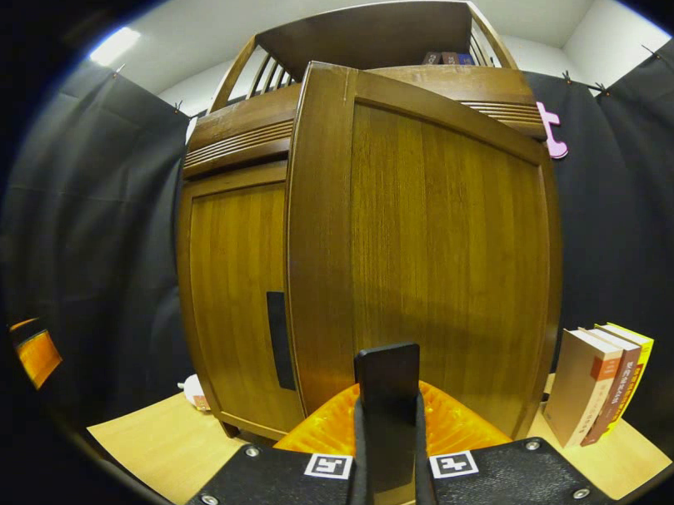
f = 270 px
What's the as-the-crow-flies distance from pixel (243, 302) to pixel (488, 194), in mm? 359 millimeters.
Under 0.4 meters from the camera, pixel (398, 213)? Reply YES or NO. YES.
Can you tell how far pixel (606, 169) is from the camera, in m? 0.579 meters.
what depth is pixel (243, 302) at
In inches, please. 15.1 inches.
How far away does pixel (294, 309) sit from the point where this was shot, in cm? 14.1 centimeters.
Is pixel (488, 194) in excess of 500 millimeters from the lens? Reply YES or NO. NO.
